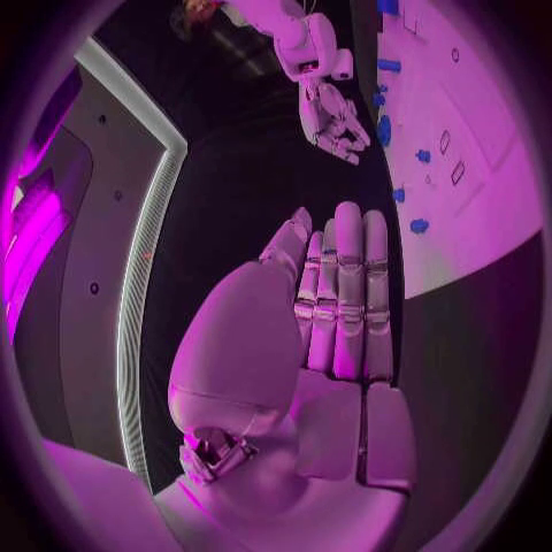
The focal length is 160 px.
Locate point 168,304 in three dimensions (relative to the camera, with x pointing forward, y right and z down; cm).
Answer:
(79.7, -66.4, 13.1)

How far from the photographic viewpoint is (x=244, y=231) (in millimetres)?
736

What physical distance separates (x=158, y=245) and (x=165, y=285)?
1.152 ft

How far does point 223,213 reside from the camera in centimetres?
81.6

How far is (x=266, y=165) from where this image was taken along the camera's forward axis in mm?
807

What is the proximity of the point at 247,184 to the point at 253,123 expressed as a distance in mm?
542

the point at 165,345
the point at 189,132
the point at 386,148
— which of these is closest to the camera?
the point at 386,148

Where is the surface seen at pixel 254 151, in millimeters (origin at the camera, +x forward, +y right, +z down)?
(870, -152, -647)

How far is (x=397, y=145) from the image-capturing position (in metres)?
0.214

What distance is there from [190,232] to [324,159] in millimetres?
855

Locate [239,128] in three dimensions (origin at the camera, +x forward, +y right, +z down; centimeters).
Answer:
(100.6, -30.9, -95.4)

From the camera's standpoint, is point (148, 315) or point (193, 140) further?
point (193, 140)

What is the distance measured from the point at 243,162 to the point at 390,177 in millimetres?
868

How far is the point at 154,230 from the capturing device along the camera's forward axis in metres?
0.994

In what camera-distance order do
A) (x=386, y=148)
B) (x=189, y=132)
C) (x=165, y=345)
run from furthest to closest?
(x=189, y=132), (x=165, y=345), (x=386, y=148)

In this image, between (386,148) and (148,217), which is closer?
(386,148)

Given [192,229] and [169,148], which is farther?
[169,148]

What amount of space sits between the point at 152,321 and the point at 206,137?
1.368 meters

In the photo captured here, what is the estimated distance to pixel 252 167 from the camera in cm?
83.6

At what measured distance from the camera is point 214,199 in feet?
2.868

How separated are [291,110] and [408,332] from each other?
1.242 m

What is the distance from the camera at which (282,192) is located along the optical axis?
0.724 m

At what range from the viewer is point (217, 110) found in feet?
3.481
